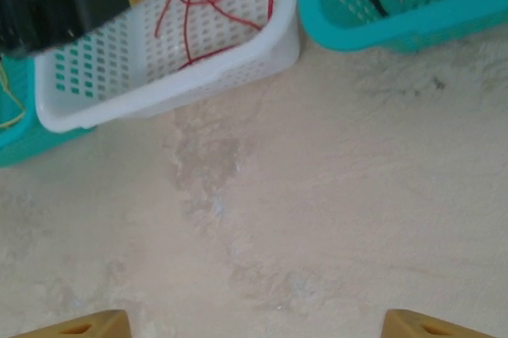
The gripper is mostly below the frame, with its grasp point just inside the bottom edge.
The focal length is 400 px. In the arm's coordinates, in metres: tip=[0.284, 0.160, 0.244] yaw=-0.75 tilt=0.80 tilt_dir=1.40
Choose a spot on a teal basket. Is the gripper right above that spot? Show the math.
Teal basket: at (435, 5)
Going straight down, the gripper lands at: (414, 278)
Gap right in the image ≈ 0.036 m
Gap up in the image ≈ 0.144 m
Image right, in the arm's axes = (cos(yaw), sin(yaw)) = (cos(-0.75), sin(-0.75)) = (0.732, -0.682)
Image up, in the arm's axes = (-sin(yaw), cos(yaw)) = (0.682, 0.732)
Move = gap right * image right + gap up * image up = 0.036 * (0.732, -0.682) + 0.144 * (0.682, 0.732) = (0.125, 0.081) m
Target = tip + move = (0.284, 0.160) + (0.125, 0.081) = (0.409, 0.241) m
Length of the move = sqrt(0.125^2 + 0.081^2) = 0.149 m
Lined up (within 0.02 m)? 0.149 >= 0.02, so no
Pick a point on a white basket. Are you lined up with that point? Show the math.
White basket: at (118, 73)
Going straight down, the gripper lands at: (414, 278)
Gap right in the image ≈ -0.284 m
Gap up in the image ≈ 0.210 m
Image right, in the arm's axes = (cos(yaw), sin(yaw)) = (cos(-0.75), sin(-0.75)) = (0.732, -0.682)
Image up, in the arm's axes = (-sin(yaw), cos(yaw)) = (0.682, 0.732)
Move = gap right * image right + gap up * image up = -0.284 * (0.732, -0.682) + 0.210 * (0.682, 0.732) = (-0.065, 0.347) m
Target = tip + move = (0.284, 0.160) + (-0.065, 0.347) = (0.219, 0.507) m
Length of the move = sqrt((-0.065)^2 + 0.347^2) = 0.353 m
Lined up (within 0.02 m)? 0.353 >= 0.02, so no
